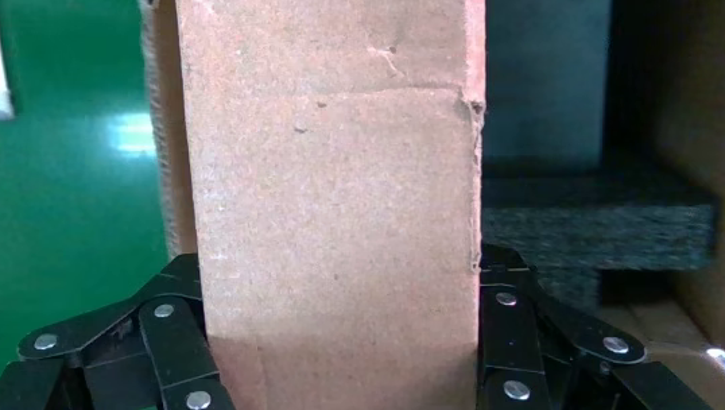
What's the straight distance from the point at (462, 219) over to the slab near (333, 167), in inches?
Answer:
1.0 in
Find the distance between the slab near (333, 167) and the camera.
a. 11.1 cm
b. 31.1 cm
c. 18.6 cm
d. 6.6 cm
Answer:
a
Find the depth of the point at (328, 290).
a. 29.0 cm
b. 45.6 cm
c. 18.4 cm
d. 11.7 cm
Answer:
d
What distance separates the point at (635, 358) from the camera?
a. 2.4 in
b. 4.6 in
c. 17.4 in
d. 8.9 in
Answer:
b
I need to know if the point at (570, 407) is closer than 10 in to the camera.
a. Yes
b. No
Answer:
a
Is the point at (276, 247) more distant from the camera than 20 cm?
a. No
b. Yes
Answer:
a
